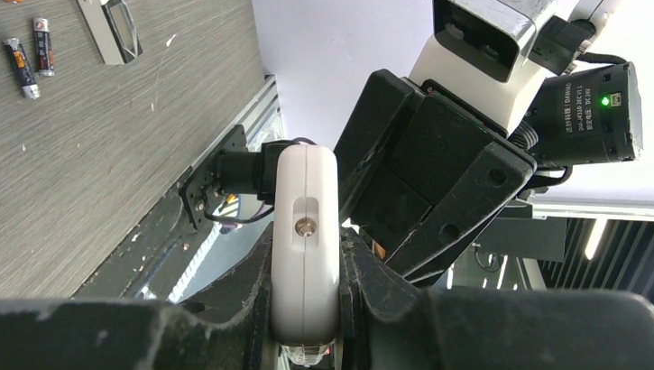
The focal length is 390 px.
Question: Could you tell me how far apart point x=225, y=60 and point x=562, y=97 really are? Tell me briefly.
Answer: The distance separating point x=225, y=60 and point x=562, y=97 is roughly 487 mm.

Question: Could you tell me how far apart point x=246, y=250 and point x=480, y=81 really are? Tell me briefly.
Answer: The distance separating point x=246, y=250 and point x=480, y=81 is roughly 583 mm.

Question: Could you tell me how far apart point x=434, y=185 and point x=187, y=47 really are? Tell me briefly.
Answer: The distance separating point x=434, y=185 and point x=187, y=47 is roughly 407 mm.

